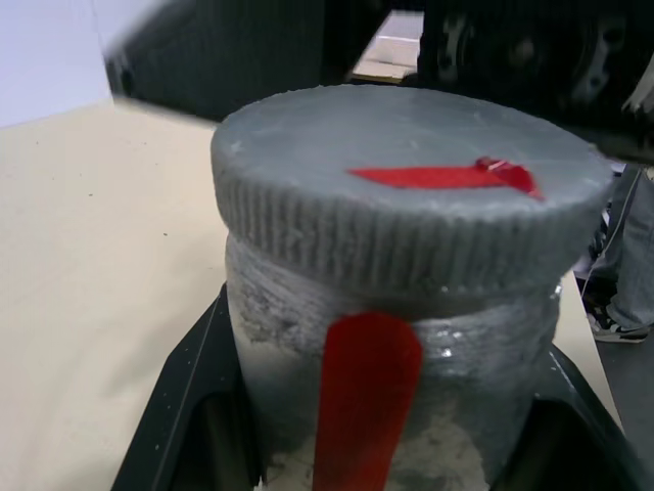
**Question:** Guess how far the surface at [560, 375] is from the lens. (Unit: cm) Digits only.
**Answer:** 6.3

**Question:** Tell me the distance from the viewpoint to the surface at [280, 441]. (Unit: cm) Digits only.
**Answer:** 6.1

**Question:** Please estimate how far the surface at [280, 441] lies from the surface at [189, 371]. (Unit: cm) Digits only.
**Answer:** 1.7

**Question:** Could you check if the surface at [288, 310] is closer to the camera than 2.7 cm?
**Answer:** No.

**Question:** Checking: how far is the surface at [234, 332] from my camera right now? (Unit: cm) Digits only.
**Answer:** 6.1

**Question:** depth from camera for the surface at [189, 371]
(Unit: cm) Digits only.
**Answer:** 6.1

